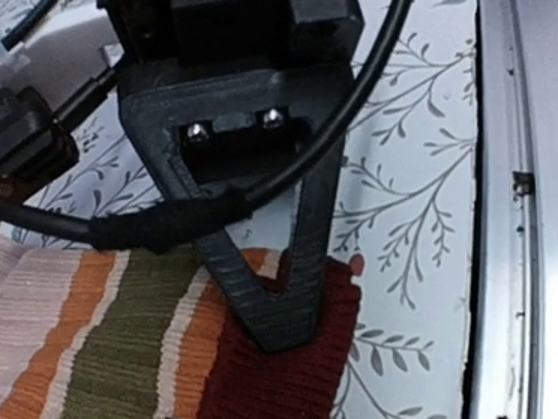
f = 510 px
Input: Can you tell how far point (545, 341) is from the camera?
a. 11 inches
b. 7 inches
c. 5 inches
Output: c
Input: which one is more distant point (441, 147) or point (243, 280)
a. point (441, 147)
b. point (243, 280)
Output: a
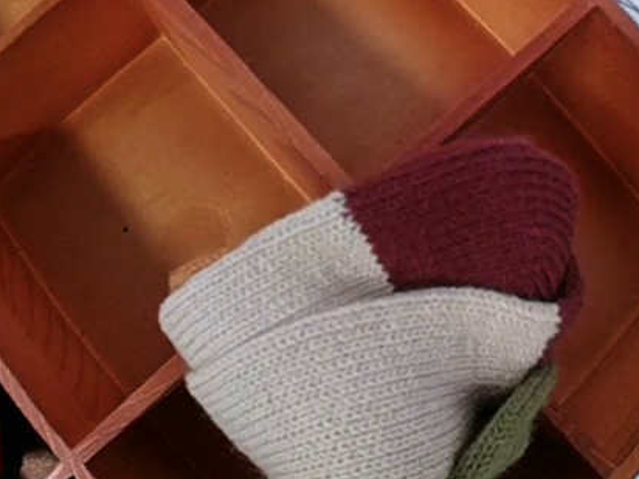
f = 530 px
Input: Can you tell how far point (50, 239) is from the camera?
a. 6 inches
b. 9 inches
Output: a
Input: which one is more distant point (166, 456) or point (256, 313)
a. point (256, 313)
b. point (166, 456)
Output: b
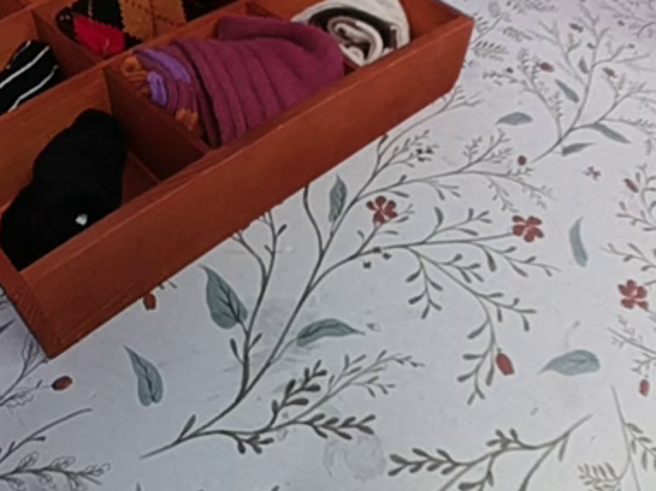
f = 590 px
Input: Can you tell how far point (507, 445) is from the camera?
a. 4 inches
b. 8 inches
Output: b
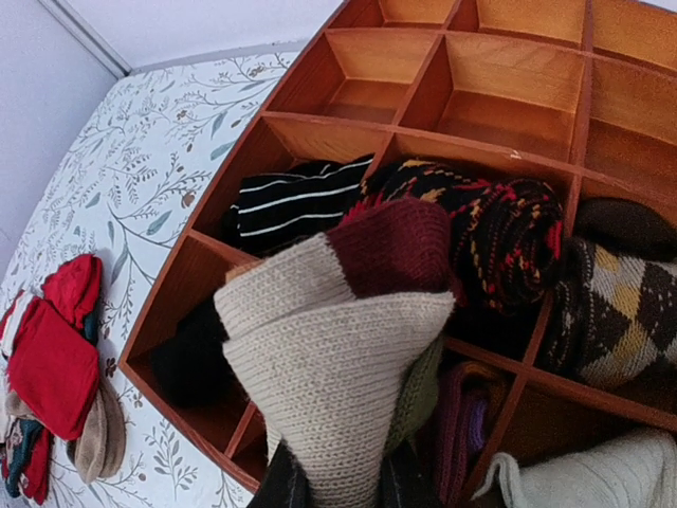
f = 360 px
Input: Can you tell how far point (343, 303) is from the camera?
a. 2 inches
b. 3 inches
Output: b
